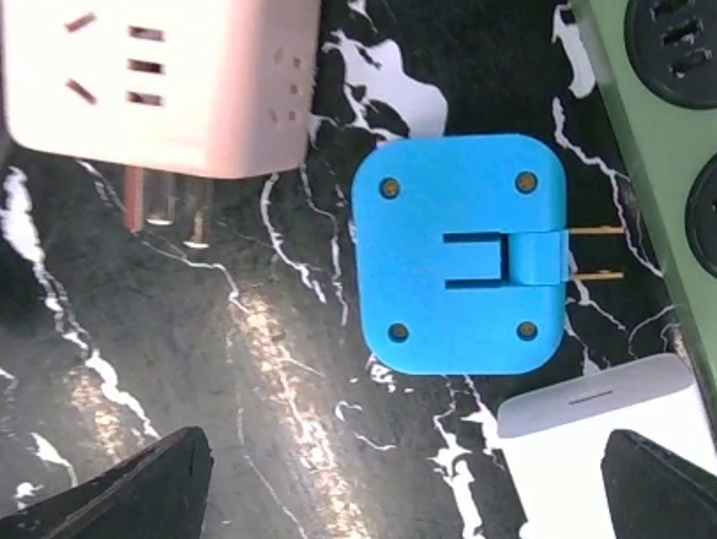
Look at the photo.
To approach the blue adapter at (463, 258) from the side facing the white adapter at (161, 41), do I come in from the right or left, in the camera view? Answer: Left
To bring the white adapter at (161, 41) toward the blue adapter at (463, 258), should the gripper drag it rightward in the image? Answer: Yes
